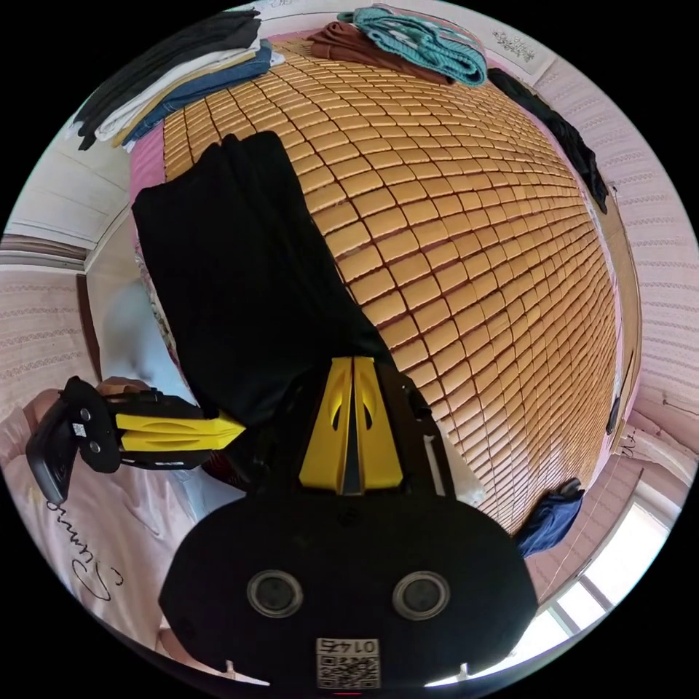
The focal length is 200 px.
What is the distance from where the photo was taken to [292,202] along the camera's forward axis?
0.139 metres

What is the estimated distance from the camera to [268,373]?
165mm

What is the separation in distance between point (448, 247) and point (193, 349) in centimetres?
26.9

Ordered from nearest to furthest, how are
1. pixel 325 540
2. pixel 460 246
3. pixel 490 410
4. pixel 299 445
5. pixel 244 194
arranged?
pixel 325 540, pixel 299 445, pixel 244 194, pixel 460 246, pixel 490 410

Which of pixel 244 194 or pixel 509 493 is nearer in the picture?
pixel 244 194

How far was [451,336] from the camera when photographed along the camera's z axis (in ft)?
0.641

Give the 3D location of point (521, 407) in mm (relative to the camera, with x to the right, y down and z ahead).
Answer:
(246, 73, 230)

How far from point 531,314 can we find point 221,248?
1.199 ft

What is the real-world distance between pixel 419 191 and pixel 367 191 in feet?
0.187

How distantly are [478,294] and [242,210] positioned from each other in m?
0.247

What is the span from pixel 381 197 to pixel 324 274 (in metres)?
0.103

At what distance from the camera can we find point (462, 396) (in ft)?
0.687

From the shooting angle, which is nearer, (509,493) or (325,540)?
(325,540)

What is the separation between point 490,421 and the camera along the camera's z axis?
0.223 m

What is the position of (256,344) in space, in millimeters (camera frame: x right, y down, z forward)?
(-80, -10, 160)

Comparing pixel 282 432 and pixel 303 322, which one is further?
pixel 303 322

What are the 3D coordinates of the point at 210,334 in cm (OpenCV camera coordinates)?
(-12.4, -2.0, 15.4)

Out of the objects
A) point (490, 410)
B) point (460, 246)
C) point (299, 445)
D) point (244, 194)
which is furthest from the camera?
point (490, 410)

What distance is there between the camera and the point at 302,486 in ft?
0.186

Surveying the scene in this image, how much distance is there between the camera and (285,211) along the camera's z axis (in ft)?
0.461

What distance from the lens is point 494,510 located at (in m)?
0.264

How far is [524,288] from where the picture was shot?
20.3 cm

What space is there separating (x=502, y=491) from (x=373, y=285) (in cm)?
40.0
